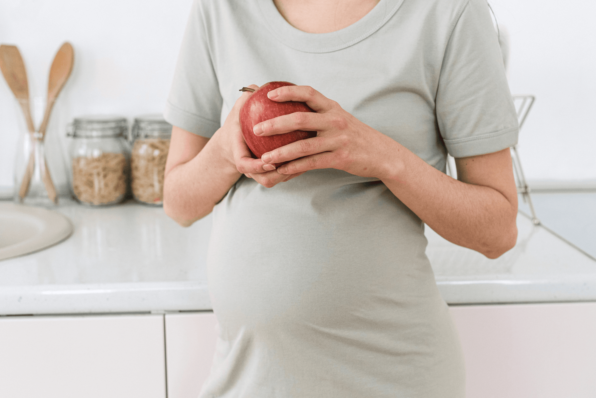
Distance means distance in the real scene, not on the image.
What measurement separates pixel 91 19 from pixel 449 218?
105 centimetres

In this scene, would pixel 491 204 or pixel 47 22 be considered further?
pixel 47 22

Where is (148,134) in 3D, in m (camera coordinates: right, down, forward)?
(-0.36, -0.15, 1.17)

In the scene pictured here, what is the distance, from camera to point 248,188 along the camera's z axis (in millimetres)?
599

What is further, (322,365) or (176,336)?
(176,336)

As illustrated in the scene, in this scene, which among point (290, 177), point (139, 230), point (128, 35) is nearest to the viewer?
point (290, 177)

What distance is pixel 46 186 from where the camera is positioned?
3.93 ft

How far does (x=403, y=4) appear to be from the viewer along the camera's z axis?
570mm

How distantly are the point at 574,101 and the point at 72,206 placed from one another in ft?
4.22

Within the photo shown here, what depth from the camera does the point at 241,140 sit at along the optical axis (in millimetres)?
520

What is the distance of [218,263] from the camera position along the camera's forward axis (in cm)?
60

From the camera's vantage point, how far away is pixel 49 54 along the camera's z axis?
124 cm

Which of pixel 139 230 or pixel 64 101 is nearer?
pixel 139 230

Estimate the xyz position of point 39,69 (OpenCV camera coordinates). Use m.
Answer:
(-0.66, -0.33, 1.25)

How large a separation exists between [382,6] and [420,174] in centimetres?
20

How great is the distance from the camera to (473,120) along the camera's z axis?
0.57 m

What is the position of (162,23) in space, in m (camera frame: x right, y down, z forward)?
(-0.34, -0.44, 1.23)

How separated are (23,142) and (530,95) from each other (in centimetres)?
123

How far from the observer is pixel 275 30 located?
0.60 m

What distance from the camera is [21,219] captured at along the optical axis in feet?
3.63

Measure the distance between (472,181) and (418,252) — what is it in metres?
0.11

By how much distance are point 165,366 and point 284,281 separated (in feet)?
1.20

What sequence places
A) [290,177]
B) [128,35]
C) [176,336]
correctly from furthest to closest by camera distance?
[128,35], [176,336], [290,177]
